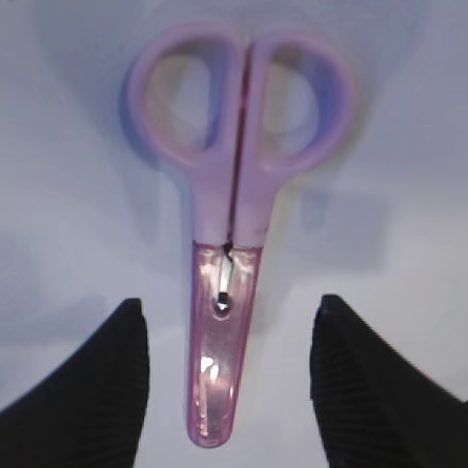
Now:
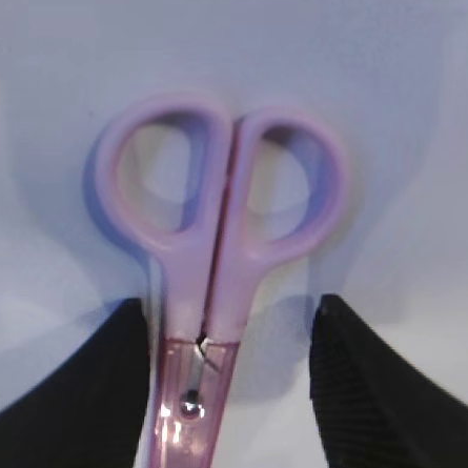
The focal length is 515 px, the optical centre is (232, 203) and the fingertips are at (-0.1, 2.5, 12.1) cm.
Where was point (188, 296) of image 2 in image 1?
[214, 206]
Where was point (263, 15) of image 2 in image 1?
out of view
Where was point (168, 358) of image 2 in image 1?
[200, 262]
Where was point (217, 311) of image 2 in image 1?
[240, 220]
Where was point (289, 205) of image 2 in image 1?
[301, 123]
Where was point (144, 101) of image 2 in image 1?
[168, 30]
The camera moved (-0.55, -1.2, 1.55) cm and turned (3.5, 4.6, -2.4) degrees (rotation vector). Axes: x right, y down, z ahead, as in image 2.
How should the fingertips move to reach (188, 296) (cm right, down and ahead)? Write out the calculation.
Same point in image 1: (214, 206)
Lens distortion: small
With the camera's turn undone = (214, 206) rotated by (-3.5, -4.6, 2.4) degrees = (172, 236)
Parallax in y = 236 - 296 = -60 px
Pixels from centre = 236 - 203 = 33 px
Depth = (focal length · move down - pixels from centre · move ahead) / parallax = (515 · (-1.2) - 33 · 1.55) / (-60) = (-618 - 51.15) / (-60) = -669.15 / (-60) = 11.2 cm
Right of the camera = (x - centre x) · depth / focal length = (188 - 232) · 11.2 / 515 = -1.0 cm
Down from the camera = (y - centre y) · depth / focal length = (296 - 203) · 11.2 / 515 = 2.0 cm
From the fingertips = (right, down, depth) - fingertips = (-1.0, 2.0, 11.2) - (-0.1, 2.5, 12.1) = (-0.9, -0.5, -0.9) cm
Between the fingers? yes
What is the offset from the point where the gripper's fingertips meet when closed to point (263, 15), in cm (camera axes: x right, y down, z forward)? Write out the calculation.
Same point in image 1: out of view, so can't triangulate
Depth by eye ≈ 10.3 cm
Right of the camera = (x - centre x) · depth / focal length = (263 - 232) · 10.3 / 515 = 0.6 cm
Down from the camera = (y - centre y) · depth / focal length = (15 - 203) · 10.3 / 515 = -3.8 cm
From the fingertips = (right, down, depth) - fingertips = (0.6, -3.8, 10.3) - (-0.1, 2.5, 12.1) = (0.7, -6.3, -1.8) cm
Between the fingers? no
